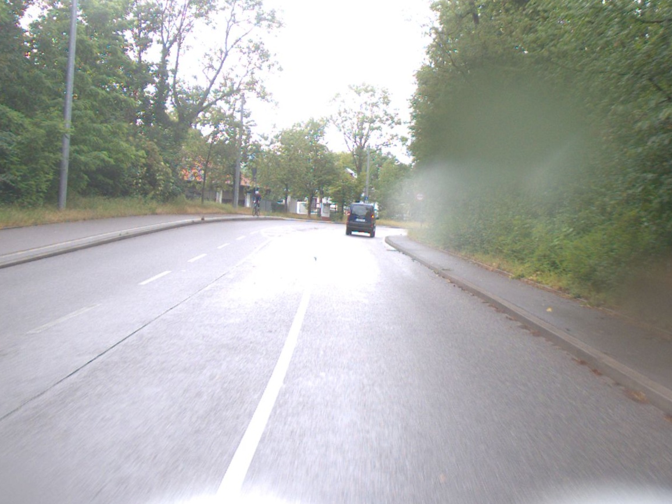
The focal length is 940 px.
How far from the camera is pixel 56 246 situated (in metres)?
23.6

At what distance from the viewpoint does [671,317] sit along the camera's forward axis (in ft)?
38.5

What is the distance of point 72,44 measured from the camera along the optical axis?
3960cm

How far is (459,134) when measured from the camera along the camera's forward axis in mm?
40793

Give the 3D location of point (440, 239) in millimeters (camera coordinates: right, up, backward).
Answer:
(4229, 489, -37545)

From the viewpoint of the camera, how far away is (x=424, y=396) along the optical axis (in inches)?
306

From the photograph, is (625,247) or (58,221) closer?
(625,247)

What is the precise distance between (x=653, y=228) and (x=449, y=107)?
24.2 metres

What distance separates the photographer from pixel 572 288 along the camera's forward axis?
1622 centimetres

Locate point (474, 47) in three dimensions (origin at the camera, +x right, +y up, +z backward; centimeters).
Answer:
(507, 716, -3405)

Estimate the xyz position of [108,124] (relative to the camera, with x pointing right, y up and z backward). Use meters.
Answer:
(-10.81, 5.83, -45.53)

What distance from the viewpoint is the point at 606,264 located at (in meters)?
14.8

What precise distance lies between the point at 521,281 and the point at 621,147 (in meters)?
5.93

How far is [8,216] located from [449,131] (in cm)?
1759

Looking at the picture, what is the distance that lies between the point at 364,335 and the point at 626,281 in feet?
16.9

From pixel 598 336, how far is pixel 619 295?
378 centimetres

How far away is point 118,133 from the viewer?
45998 millimetres

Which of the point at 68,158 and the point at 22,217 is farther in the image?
the point at 68,158

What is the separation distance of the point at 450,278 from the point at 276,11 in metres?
44.4

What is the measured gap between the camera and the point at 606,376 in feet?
28.9

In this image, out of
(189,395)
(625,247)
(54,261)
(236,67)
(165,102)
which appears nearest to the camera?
(189,395)

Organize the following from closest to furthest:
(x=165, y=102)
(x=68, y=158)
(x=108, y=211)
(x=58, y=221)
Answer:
(x=58, y=221) → (x=68, y=158) → (x=108, y=211) → (x=165, y=102)

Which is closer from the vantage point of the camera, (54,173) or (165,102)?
(54,173)
